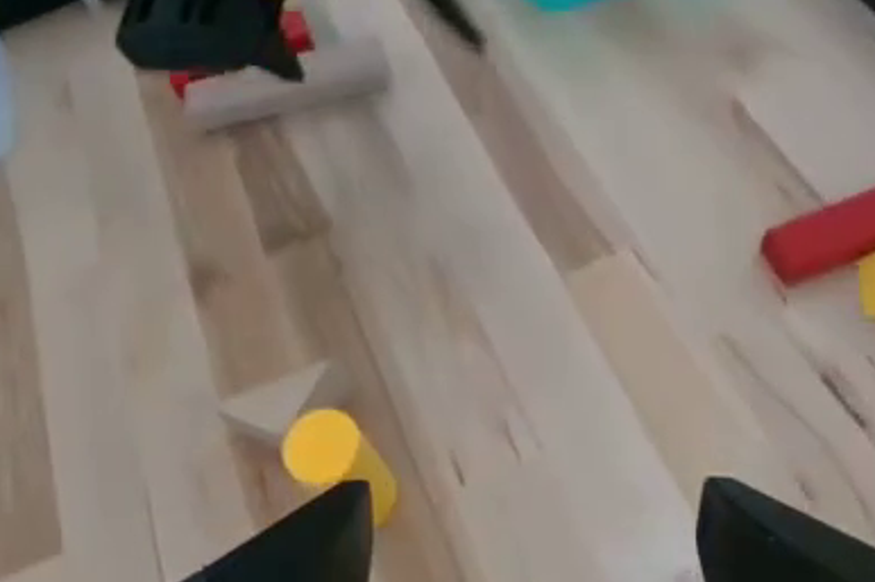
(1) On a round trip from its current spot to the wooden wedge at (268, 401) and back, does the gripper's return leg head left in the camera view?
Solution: no
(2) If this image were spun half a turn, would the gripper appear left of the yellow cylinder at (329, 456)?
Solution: yes
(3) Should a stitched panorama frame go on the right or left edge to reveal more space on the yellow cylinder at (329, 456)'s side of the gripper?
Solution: left
